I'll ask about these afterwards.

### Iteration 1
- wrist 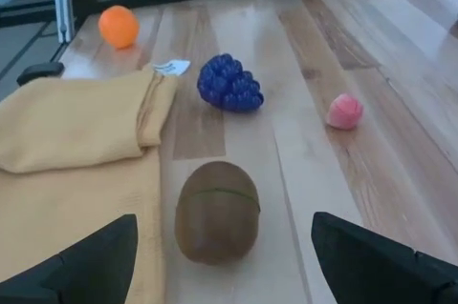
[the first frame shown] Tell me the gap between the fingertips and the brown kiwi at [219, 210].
64 millimetres.
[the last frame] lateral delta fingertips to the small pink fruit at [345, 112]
111 millimetres right.

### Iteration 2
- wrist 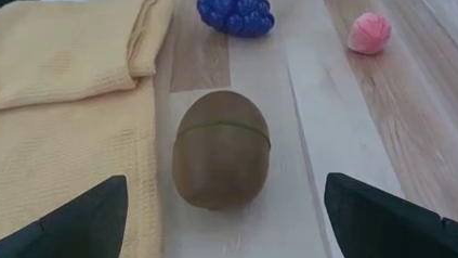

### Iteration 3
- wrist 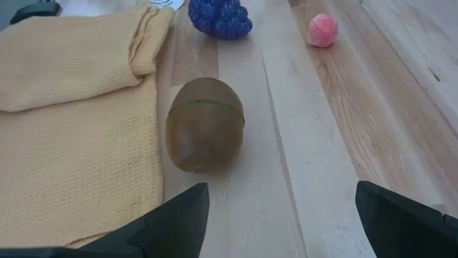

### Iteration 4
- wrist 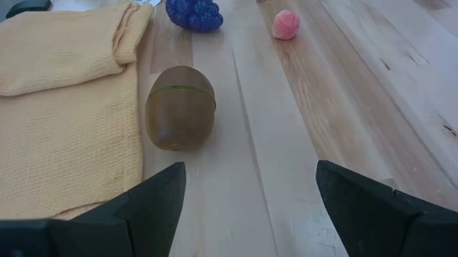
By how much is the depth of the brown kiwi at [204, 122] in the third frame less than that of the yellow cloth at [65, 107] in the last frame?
59 millimetres.
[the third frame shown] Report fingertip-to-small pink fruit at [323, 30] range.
184 millimetres.
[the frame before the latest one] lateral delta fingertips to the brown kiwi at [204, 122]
43 millimetres left.
